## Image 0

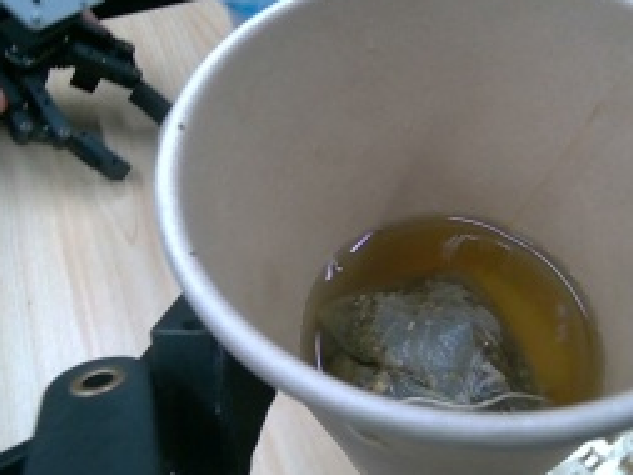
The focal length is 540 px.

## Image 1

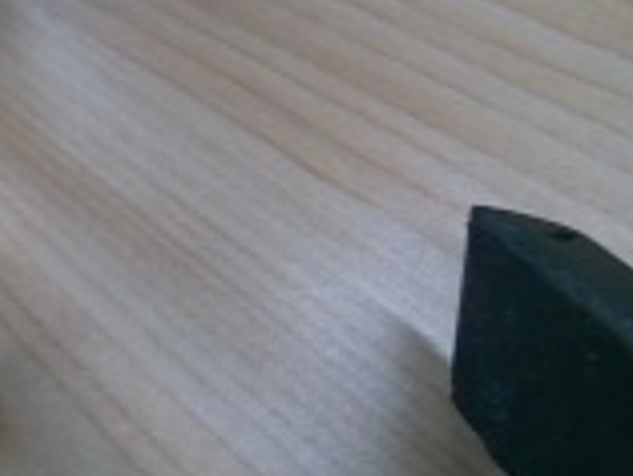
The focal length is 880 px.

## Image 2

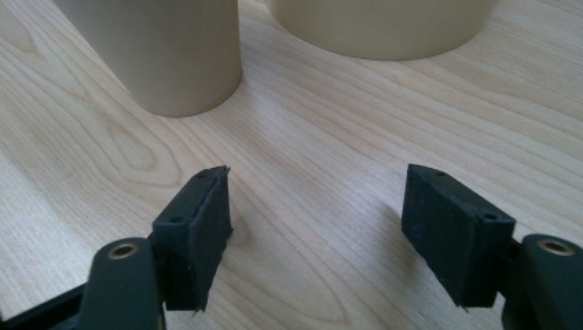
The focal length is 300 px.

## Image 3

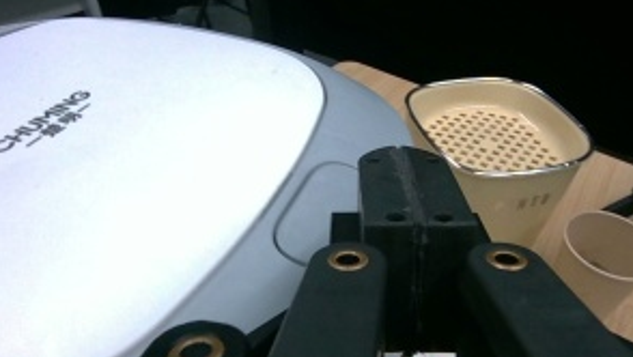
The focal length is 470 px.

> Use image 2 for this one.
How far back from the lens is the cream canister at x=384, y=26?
Depth: 5.3 inches.
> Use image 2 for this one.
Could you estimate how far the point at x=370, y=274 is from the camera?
Looks like 3.9 inches.
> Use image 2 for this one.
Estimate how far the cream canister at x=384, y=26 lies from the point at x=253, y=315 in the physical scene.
Approximately 5.0 inches.
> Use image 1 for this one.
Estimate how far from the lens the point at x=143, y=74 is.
5.1 inches or so.
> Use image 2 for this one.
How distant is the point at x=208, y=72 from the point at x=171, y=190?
Around 1.9 inches, point to point.
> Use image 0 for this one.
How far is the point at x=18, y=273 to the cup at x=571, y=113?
approx 14.9 inches
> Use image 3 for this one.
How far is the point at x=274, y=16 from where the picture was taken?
Maybe 63.5 inches.
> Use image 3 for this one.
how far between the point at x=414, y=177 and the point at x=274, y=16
About 63.5 inches apart.
